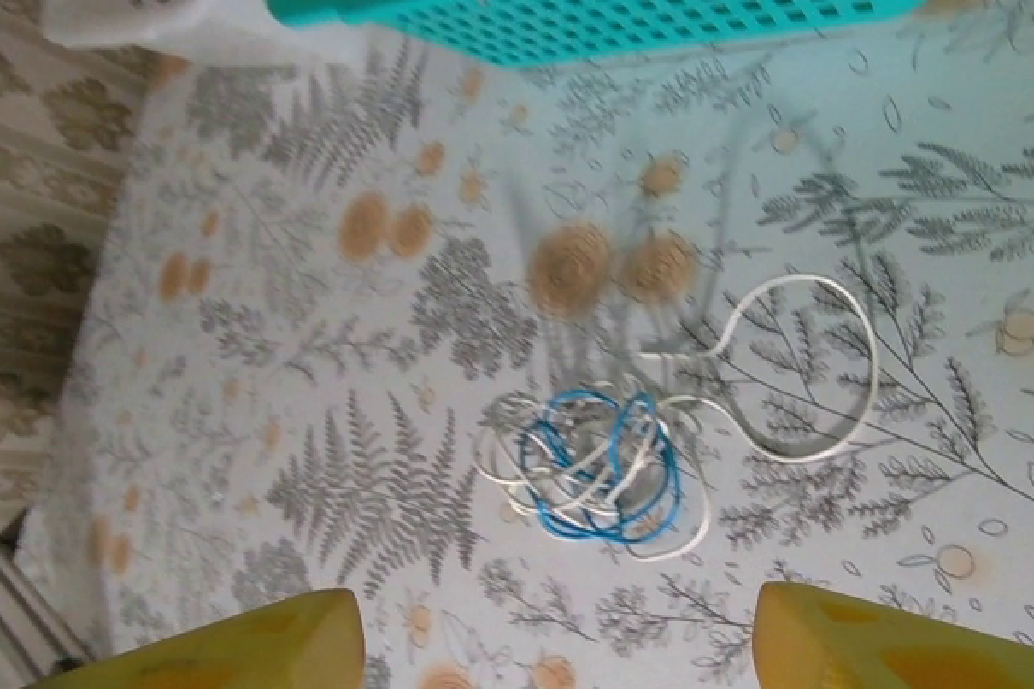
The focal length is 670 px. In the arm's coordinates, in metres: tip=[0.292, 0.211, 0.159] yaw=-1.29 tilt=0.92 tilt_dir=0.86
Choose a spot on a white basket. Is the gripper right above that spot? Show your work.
White basket: pixel (197, 7)
Going straight down, the gripper lands at: (822, 584)
Offset right in the image ≈ -0.210 m
Offset up in the image ≈ 0.251 m
Image right, in the arm's axes = (cos(yaw), sin(yaw)) = (cos(-1.29), sin(-1.29)) = (0.277, -0.961)
Image up, in the arm's axes = (-sin(yaw), cos(yaw)) = (0.961, 0.277)
Move = offset right * image right + offset up * image up = -0.210 * (0.277, -0.961) + 0.251 * (0.961, 0.277) = (0.183, 0.271) m
Goal = tip + move = (0.292, 0.211) + (0.183, 0.271) = (0.475, 0.482) m
Distance to move = sqrt(0.183^2 + 0.271^2) = 0.327 m
Lined up (within 0.02 m)? 0.327 >= 0.02, so no
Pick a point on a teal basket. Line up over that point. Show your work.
Teal basket: pixel (513, 11)
Going straight down, the gripper lands at: (822, 584)
Offset right in the image ≈ -0.064 m
Offset up in the image ≈ 0.201 m
Image right, in the arm's axes = (cos(yaw), sin(yaw)) = (cos(-1.29), sin(-1.29)) = (0.277, -0.961)
Image up, in the arm's axes = (-sin(yaw), cos(yaw)) = (0.961, 0.277)
Move = offset right * image right + offset up * image up = -0.064 * (0.277, -0.961) + 0.201 * (0.961, 0.277) = (0.175, 0.117) m
Goal = tip + move = (0.292, 0.211) + (0.175, 0.117) = (0.467, 0.328) m
Distance to move = sqrt(0.175^2 + 0.117^2) = 0.211 m
Lined up before the move (within 0.02 m)? 0.211 >= 0.02, so no
